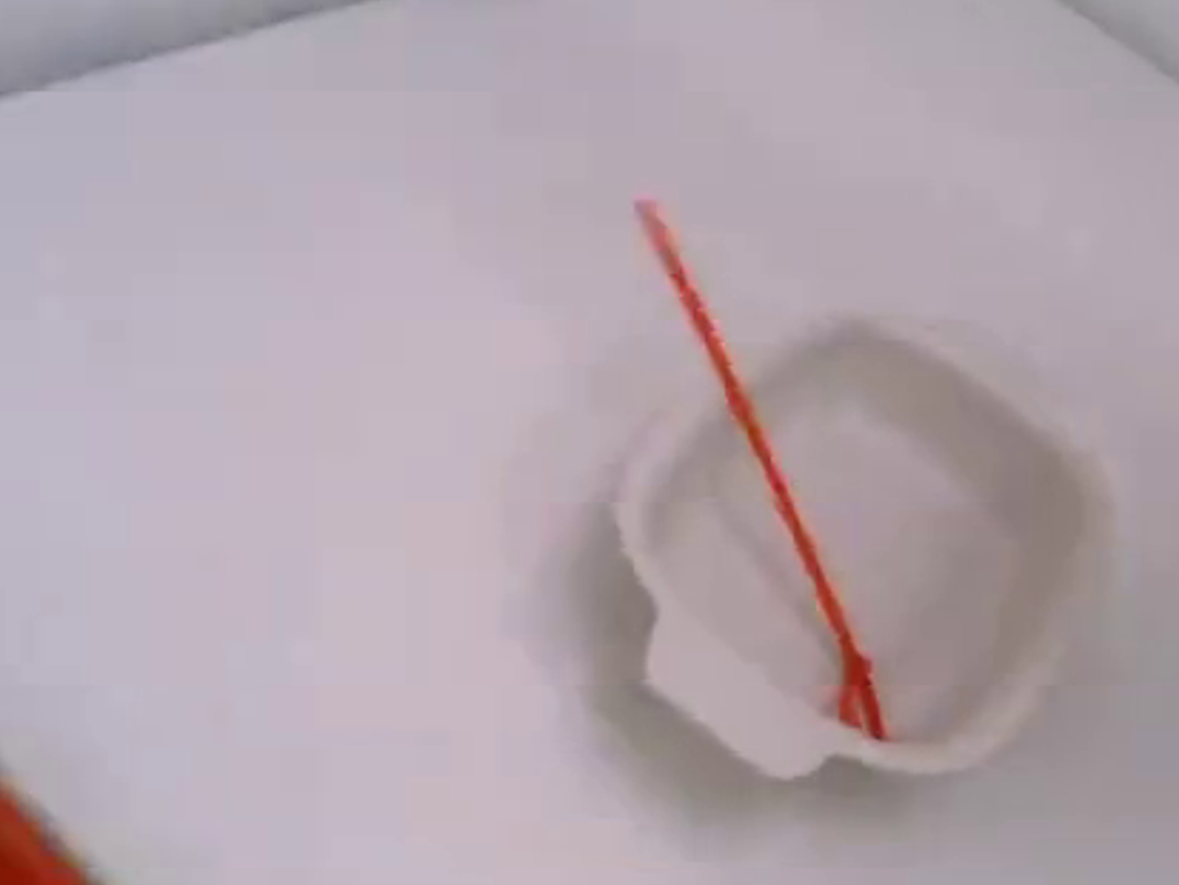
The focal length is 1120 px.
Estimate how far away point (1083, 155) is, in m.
0.68
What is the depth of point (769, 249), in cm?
51.1
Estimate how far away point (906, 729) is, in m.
0.38
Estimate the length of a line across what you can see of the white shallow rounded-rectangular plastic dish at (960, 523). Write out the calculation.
Physical size ≈ 15.0 cm
Opposite edges: (674, 418), (1034, 703)
Apparent size = √((1034 - 674)² + (703 - 418)²) = 459 px
